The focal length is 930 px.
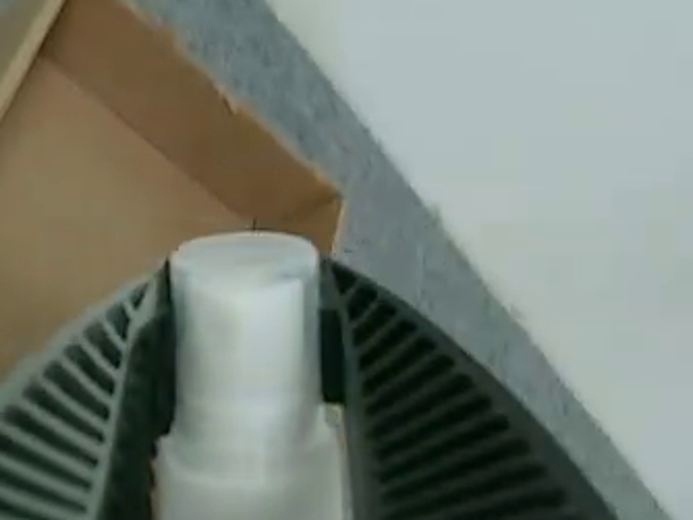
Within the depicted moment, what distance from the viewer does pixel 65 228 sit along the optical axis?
0.34 meters

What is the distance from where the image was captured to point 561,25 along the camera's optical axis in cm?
44.6

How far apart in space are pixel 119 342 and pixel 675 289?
1.536ft

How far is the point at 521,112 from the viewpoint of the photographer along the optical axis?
489 mm

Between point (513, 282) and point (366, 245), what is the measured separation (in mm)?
120

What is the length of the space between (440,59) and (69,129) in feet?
0.70

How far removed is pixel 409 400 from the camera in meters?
0.10

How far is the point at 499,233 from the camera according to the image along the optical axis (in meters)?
0.56

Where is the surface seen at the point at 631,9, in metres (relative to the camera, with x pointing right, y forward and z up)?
(0.130, 0.427, 0.115)

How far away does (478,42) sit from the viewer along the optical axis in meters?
0.47

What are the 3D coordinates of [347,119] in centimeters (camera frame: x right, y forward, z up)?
(0.1, 51.5, 7.8)

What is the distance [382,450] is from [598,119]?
405 millimetres

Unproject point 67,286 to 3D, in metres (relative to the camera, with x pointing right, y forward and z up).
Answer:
(-0.099, 0.330, -0.010)

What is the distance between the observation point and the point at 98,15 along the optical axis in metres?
0.33

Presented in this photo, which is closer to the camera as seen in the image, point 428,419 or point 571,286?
point 428,419

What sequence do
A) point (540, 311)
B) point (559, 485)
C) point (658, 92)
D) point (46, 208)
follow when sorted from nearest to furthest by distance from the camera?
point (559, 485) < point (46, 208) < point (658, 92) < point (540, 311)

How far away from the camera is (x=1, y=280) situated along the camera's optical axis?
311mm

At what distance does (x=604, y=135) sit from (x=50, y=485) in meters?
0.43

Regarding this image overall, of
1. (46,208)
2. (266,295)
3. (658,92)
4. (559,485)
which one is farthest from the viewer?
(658,92)

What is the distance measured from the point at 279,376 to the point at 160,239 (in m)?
0.25

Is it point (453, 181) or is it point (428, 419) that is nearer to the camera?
point (428, 419)

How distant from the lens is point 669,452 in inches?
25.02

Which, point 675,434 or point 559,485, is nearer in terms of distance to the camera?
point 559,485
